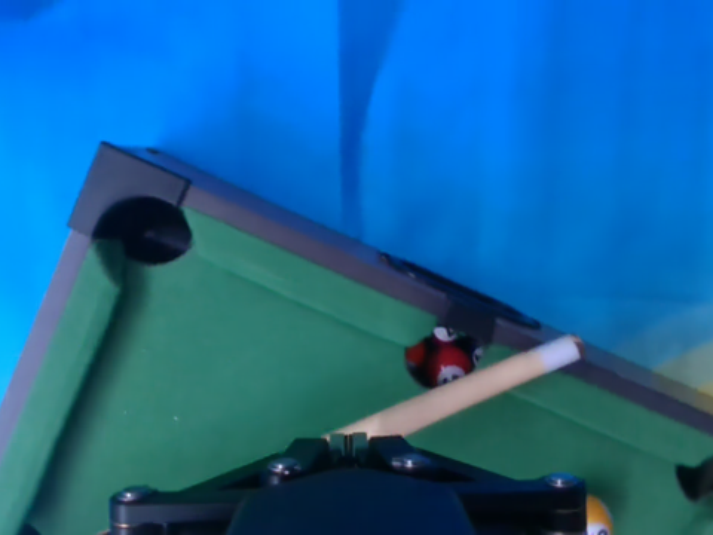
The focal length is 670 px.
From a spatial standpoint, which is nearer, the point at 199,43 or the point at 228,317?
the point at 228,317

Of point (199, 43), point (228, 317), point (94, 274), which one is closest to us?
point (94, 274)

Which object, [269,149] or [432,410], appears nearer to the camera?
[432,410]

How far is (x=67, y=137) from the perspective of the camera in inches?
13.55

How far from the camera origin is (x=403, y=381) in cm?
31.6

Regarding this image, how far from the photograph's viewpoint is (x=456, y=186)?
35.5cm

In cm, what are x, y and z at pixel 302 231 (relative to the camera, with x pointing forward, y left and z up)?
(29.6, 2.4, 1.6)

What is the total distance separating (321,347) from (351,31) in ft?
0.52

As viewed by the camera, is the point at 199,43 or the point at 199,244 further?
the point at 199,43

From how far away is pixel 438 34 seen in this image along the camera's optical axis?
0.34 metres

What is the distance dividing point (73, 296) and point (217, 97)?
124 mm

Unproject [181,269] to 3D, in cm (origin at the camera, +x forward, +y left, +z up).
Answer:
(30.4, 7.9, -0.1)

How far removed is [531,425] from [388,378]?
0.238 feet

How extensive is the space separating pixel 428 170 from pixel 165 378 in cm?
16.8

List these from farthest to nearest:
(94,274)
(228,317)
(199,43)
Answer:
(199,43), (228,317), (94,274)

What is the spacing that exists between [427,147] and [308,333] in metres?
0.12

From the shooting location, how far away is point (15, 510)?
303mm

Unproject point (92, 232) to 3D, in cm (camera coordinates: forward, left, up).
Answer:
(28.2, 11.0, 1.5)

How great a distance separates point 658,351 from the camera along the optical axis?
37.5cm

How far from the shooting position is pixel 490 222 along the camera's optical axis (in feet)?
1.18

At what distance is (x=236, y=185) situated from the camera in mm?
351

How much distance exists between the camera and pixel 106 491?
32.0 cm

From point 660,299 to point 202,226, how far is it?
0.25 m
